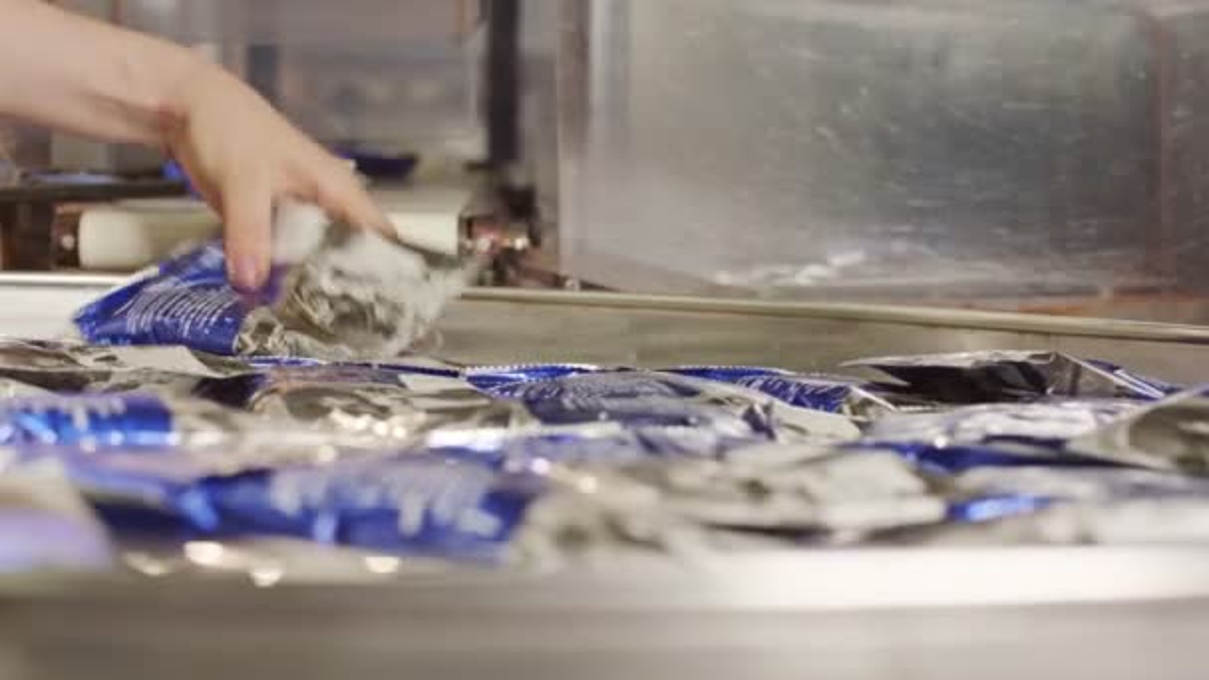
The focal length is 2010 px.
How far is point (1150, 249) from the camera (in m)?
1.44
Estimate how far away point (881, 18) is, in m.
1.53
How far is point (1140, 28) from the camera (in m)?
1.44
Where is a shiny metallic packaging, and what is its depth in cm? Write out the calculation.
Pixel: (291, 305)
Opposite edges: (76, 317), (466, 281)
Size in pixels = √((466 - 76)² + (317 - 281)²) = 392 px
True size ≈ 22.0 cm
Depth = focal length × true size / size in pixels = 2010 × 22.0 / 392 = 112.8 cm
